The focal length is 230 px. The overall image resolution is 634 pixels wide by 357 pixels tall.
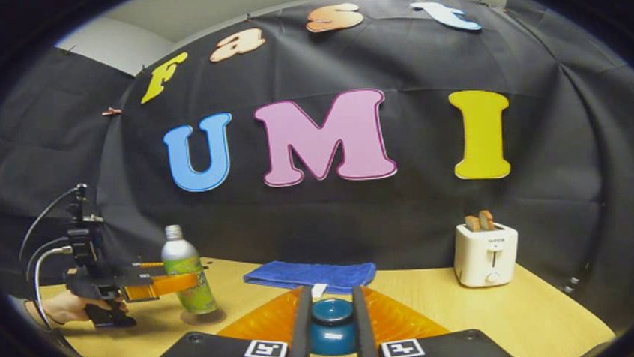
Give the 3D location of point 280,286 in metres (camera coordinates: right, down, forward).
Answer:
(-0.098, 0.309, 0.519)

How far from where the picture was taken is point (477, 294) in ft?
0.989

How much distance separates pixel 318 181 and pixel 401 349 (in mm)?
534

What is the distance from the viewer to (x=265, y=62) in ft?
1.908

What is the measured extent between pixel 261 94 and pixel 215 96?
0.193 m

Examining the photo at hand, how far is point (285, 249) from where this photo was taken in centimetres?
65.4

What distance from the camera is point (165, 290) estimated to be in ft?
0.744

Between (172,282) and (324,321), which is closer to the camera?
(324,321)

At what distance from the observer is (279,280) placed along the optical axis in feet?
1.772

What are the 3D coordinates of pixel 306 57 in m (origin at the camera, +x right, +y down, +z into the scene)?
(-0.034, -0.391, 0.540)

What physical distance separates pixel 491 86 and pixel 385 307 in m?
0.609

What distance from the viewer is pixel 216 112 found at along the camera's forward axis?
65.4cm

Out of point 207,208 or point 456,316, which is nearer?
point 456,316

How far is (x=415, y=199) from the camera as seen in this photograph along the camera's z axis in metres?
0.505

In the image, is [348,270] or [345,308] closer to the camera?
[345,308]

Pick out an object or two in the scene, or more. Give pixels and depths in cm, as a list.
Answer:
- dark blue teacup lid [331,310]: 10.6 cm

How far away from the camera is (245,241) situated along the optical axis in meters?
0.697

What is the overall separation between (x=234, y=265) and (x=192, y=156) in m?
0.466
